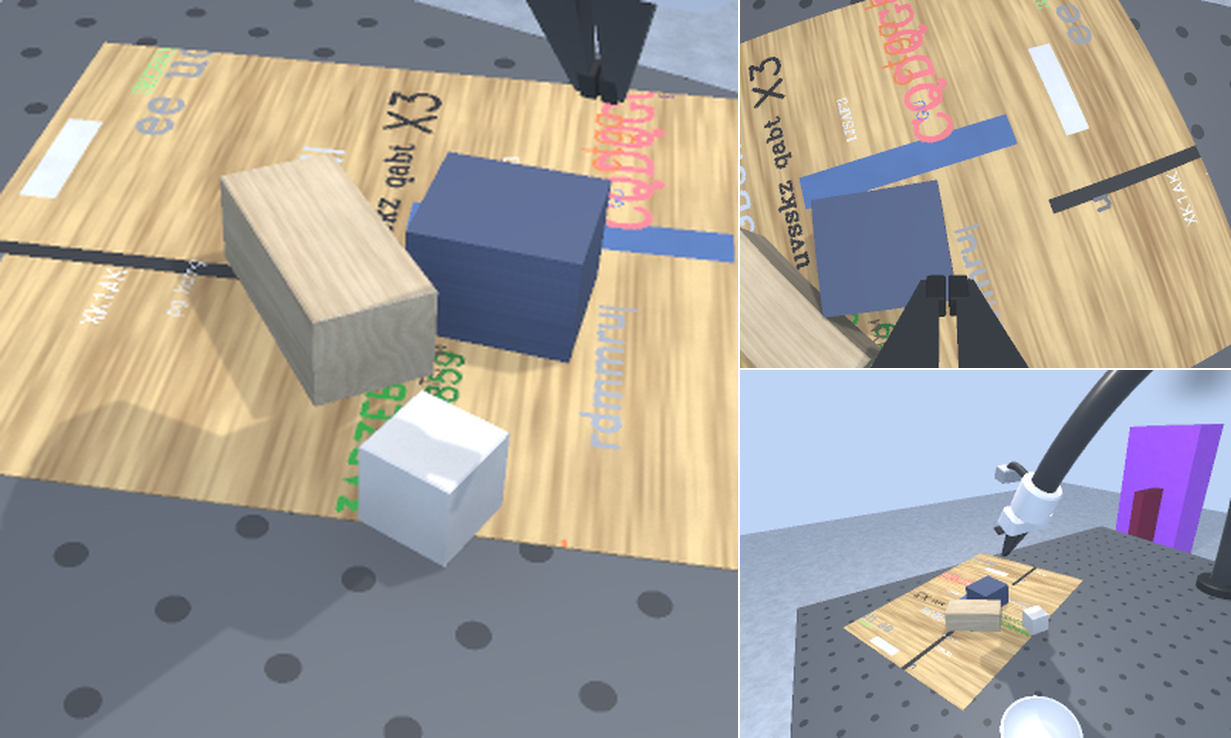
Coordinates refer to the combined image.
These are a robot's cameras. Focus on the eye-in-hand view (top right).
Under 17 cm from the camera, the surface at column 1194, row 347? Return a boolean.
false
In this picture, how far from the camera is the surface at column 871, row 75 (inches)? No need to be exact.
Roughly 11 in from the viewpoint.
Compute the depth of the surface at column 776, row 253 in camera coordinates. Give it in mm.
Roughly 238 mm.
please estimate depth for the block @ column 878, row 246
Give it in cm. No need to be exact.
Looks like 21 cm.
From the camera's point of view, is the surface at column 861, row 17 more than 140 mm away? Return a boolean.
true
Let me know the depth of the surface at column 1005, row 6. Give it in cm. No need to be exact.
Around 30 cm.
